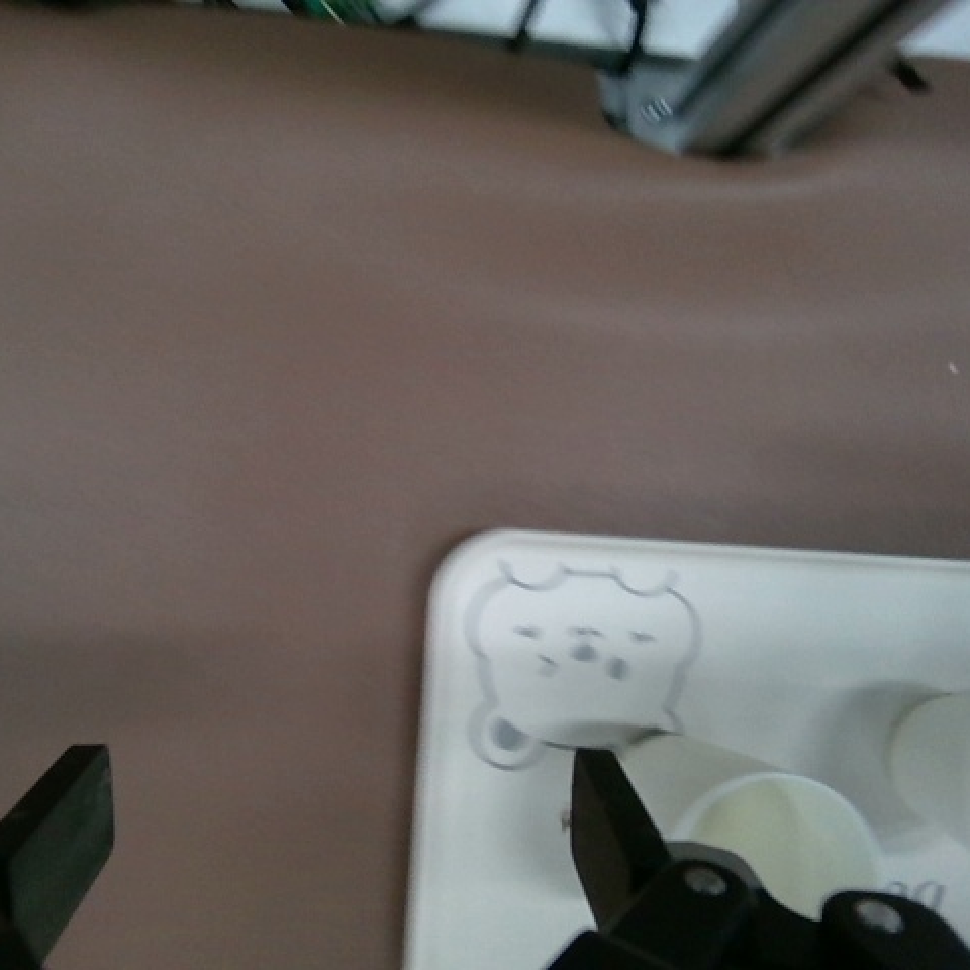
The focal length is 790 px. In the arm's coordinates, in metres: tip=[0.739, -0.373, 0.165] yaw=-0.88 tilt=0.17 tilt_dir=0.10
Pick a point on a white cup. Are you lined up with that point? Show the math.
White cup: pixel (960, 748)
Spot straight below the gripper: (330, 662)
Gap right in the picture ≈ 0.256 m
Gap up in the picture ≈ -0.039 m
Picture right, in the arm's axes = (cos(yaw), sin(yaw)) = (cos(-0.88), sin(-0.88)) = (0.637, -0.771)
Picture up, in the arm's axes = (-sin(yaw), cos(yaw)) = (0.771, 0.637)
Move = gap right * picture right + gap up * picture up = 0.256 * (0.637, -0.771) + (-0.039) * (0.771, 0.637) = (0.133, -0.222) m
Goal = tip + move = (0.739, -0.373) + (0.133, -0.222) = (0.872, -0.595) m
Distance to move = sqrt(0.133^2 + (-0.222)^2) = 0.259 m
Lined up (within 0.02 m)? 0.259 >= 0.02, so no
